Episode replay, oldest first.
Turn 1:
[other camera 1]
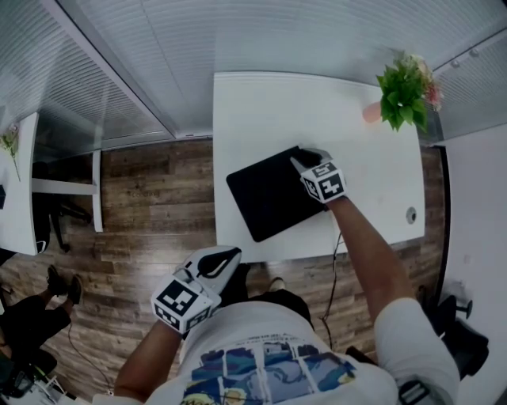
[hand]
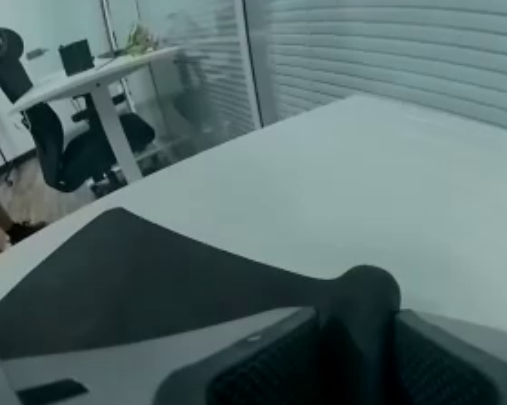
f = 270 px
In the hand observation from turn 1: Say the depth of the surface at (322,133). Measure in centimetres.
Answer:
29cm
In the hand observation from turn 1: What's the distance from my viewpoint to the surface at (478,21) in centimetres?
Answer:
20cm
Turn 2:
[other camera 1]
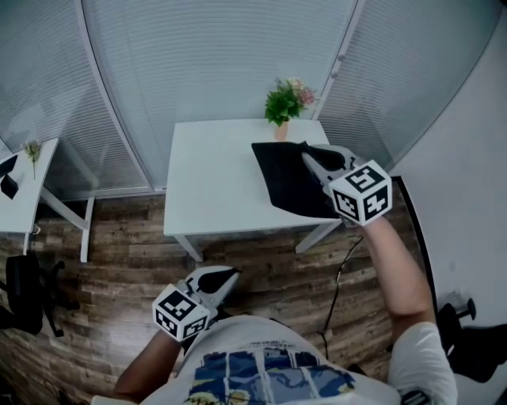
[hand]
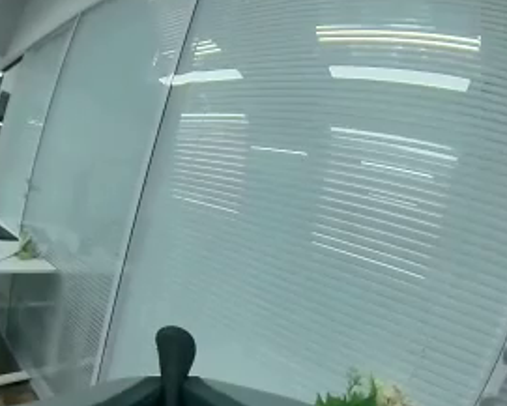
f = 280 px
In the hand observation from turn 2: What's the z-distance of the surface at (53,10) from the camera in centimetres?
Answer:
201cm
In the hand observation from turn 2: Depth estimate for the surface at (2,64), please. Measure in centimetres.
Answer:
264cm
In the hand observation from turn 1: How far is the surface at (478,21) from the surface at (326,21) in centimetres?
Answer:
25cm
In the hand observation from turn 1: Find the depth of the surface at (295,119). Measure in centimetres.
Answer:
33cm
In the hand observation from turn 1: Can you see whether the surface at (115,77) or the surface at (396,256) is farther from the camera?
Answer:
The surface at (115,77)
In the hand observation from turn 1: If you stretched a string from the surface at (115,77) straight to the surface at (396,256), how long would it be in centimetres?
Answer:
111cm
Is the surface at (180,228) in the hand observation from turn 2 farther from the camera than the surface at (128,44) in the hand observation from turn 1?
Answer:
No
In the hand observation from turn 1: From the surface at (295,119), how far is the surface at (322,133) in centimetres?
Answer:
6cm
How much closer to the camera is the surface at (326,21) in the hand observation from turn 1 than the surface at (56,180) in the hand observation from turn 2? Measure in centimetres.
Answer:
93cm
